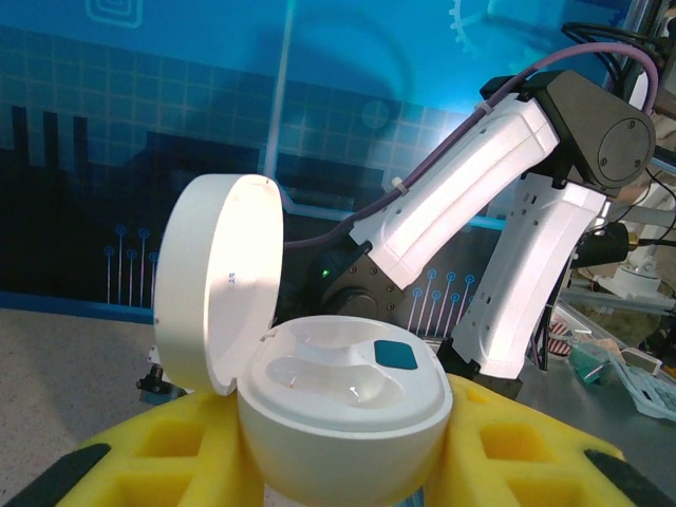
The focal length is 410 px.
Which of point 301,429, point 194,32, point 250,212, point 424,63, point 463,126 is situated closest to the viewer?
point 301,429

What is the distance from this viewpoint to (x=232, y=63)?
0.611 metres

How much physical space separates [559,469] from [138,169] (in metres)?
0.704

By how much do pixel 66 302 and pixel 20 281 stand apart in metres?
0.084

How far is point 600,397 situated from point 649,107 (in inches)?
20.03

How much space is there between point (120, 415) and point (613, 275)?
4.481 feet

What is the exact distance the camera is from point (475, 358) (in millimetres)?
399

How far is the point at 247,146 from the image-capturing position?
0.649 meters

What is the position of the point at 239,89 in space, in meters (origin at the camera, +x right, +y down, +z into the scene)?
(-0.150, -0.249, 0.623)

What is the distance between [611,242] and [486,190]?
0.679 meters

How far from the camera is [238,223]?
0.278 ft

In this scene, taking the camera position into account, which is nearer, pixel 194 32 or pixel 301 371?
pixel 301 371

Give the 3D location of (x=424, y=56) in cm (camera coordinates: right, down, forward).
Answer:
(13.3, -30.2, 62.9)

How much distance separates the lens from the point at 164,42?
596 mm

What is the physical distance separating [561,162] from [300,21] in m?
0.440

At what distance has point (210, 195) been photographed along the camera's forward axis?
6.6 cm

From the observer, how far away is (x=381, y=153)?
0.669 metres

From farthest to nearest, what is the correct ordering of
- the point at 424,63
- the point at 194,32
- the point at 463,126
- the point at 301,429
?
the point at 424,63 → the point at 194,32 → the point at 463,126 → the point at 301,429

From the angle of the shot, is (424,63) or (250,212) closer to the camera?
(250,212)

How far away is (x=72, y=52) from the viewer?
0.590 metres

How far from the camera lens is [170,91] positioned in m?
0.616

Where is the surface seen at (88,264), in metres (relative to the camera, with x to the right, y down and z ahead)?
(-0.422, 0.020, 0.689)
